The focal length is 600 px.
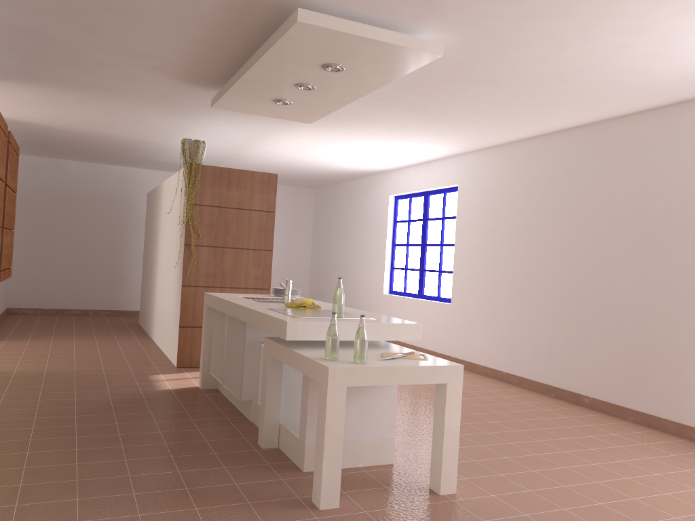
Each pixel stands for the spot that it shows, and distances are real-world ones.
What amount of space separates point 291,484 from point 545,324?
3.53 m

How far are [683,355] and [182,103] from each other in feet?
15.3

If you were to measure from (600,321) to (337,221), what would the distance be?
587 centimetres

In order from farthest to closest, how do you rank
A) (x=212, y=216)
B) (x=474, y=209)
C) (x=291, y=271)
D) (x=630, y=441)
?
(x=291, y=271), (x=474, y=209), (x=212, y=216), (x=630, y=441)

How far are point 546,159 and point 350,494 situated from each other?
13.4 ft

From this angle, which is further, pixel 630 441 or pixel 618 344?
pixel 618 344

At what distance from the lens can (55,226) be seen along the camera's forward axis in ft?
31.6

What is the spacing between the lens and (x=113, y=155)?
29.3 ft

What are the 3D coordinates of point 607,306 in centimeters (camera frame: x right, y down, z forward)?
(220, 39, 508)

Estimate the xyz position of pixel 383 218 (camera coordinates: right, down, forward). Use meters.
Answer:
(0.53, -0.63, 8.88)

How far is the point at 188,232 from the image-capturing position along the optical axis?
5874mm

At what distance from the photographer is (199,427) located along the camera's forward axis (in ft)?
12.8

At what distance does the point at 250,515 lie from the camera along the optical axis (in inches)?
103

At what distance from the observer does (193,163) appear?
581cm

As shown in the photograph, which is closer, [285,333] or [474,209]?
[285,333]

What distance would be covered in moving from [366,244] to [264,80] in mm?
5293

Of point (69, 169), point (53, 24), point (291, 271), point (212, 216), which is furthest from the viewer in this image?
point (291, 271)

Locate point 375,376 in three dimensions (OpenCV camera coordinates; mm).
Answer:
(132, 545, 2818)

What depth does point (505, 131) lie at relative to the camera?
19.3ft

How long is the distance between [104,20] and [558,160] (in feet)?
13.3

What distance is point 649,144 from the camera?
15.8 ft

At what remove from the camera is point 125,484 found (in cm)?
288

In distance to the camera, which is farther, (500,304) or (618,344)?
(500,304)
